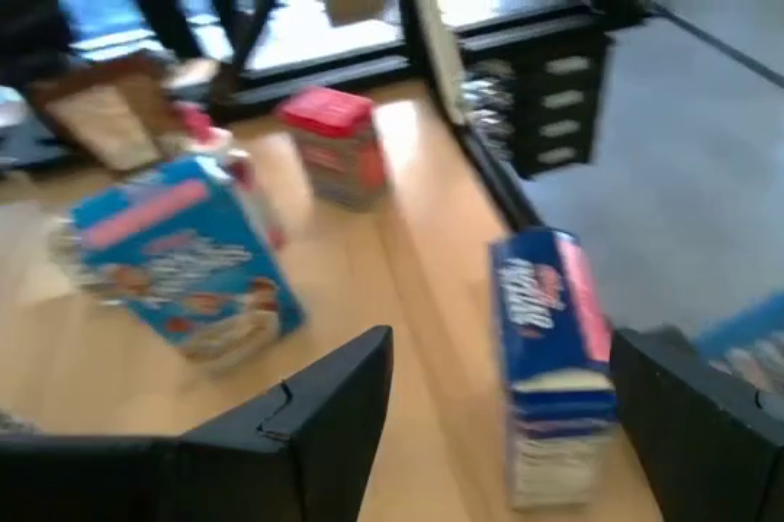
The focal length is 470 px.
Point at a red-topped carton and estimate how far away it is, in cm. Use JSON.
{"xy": [334, 142], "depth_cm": 34.7}
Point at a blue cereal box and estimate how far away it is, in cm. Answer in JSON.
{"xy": [553, 361], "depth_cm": 15.2}
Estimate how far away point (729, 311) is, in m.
1.251
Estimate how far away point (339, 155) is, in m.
0.357
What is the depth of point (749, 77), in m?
2.017
